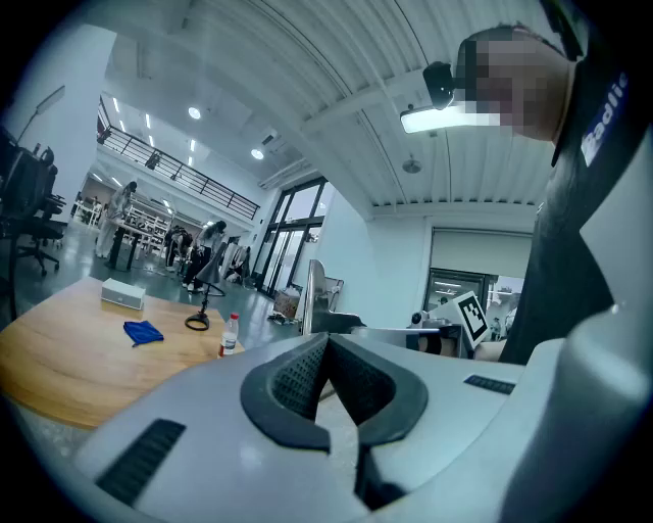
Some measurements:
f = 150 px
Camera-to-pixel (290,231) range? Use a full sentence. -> The camera sees pixel (290,231) at a depth of 480 centimeters.
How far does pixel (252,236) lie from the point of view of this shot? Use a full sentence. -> The distance from the camera to pixel (252,236) is 562 centimeters.
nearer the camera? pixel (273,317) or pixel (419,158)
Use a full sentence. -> In the comparison between pixel (273,317) and pixel (419,158), the closer to the camera is pixel (419,158).
